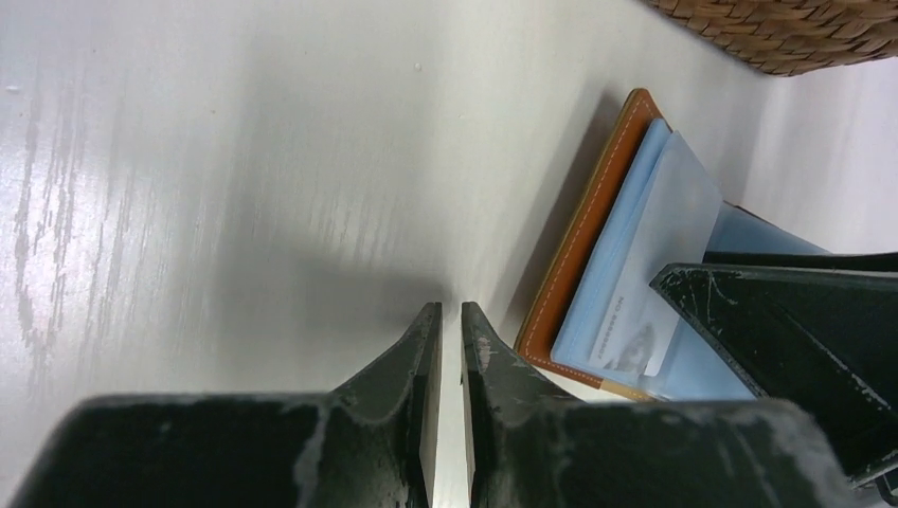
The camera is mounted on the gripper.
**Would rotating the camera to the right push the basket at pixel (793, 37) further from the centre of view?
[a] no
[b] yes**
a

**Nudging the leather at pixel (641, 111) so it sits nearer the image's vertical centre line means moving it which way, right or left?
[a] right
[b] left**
b

